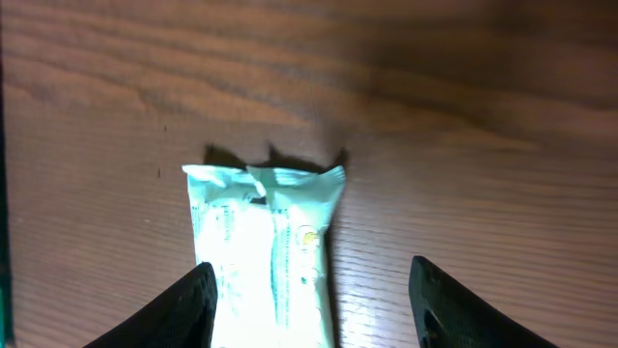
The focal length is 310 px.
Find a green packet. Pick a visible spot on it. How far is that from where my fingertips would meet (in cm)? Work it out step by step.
Where the fingertips would meet: pixel (305, 287), depth ~ 9.5 cm
Green packet: pixel (263, 208), depth ~ 15.3 cm
Forward = object depth - fingertip depth = 15.3 - 9.5 = 5.8 cm
Right of the fingertips ~ -2.1 cm
Down from the fingertips ~ -1.7 cm
Distance = sqrt(forward**2 + right**2 + down**2) = sqrt(5.8**2 + (-2.1)**2 + (-1.7)**2) = 6.4 cm
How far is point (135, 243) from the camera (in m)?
0.195
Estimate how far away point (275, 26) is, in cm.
16.0
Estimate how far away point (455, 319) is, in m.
0.067
